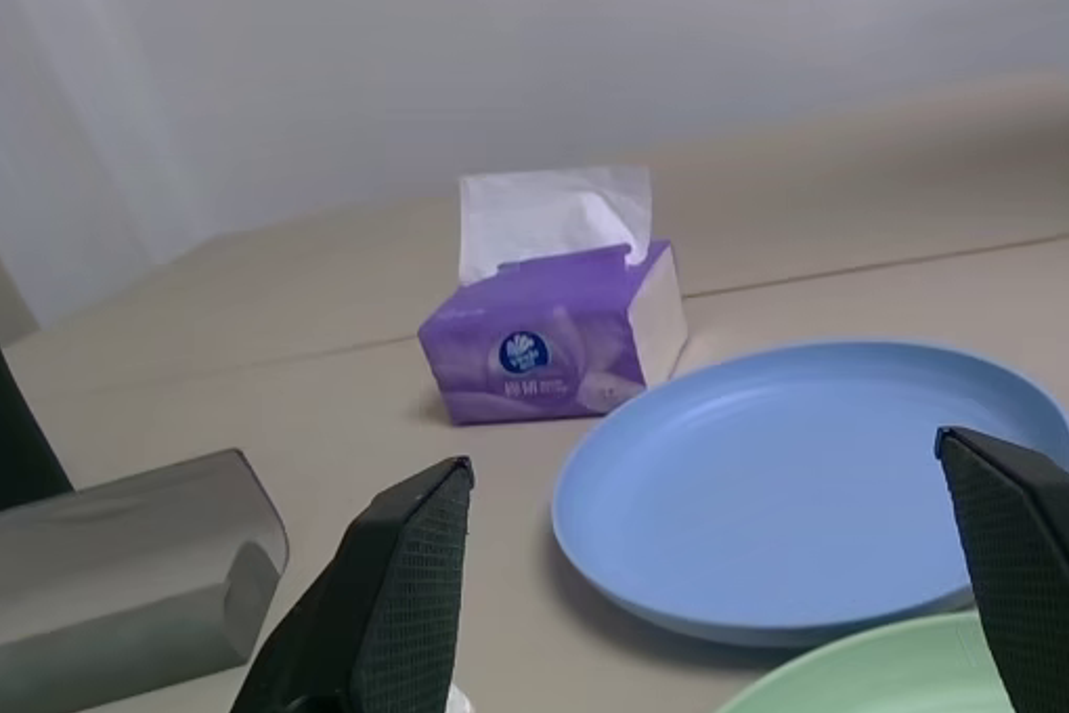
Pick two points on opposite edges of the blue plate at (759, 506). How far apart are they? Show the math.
Actual size ~ 18.5 cm
Edge pixels: (569, 559), (1068, 421)
Size in the image = sqrt((1068 - 569)**2 + (559 - 421)**2) = 518 px
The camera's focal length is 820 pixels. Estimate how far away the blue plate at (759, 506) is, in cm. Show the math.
Distance = focal length * actual size / size in the image = 820 * 18.5 / 518 = 29.3 cm
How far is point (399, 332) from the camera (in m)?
0.633
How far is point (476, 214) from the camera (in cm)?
45.9
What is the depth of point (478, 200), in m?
0.459
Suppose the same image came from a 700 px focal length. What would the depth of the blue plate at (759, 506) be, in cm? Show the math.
Distance = focal length * actual size / size in the image = 700 * 18.5 / 518 = 25.0 cm
